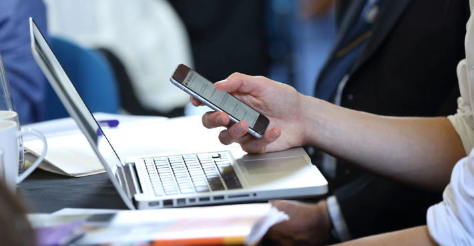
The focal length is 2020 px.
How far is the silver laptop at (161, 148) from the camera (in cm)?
234.3
